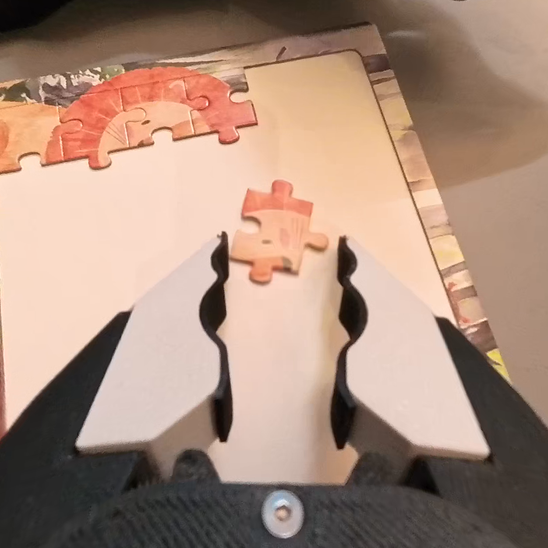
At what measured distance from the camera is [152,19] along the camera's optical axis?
0.625ft

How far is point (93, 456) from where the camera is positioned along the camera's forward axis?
6.2cm

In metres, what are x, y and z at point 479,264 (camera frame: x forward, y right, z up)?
(0.158, 0.094, 0.004)

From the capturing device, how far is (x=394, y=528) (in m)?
0.049

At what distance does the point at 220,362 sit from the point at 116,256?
0.102 m

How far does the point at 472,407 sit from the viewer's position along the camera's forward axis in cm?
6.8

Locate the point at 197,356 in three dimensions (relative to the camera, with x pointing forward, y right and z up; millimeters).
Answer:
(80, -17, -19)

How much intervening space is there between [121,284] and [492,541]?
0.486 feet

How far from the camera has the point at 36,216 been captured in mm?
164

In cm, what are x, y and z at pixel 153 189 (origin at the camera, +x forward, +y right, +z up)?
(16.7, -5.6, 4.0)

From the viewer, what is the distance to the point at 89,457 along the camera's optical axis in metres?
0.062

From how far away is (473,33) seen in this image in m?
0.189

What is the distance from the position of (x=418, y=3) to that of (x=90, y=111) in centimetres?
18.7

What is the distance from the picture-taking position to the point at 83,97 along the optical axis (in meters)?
0.179

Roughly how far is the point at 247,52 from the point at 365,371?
18.0 centimetres

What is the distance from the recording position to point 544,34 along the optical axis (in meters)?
0.189
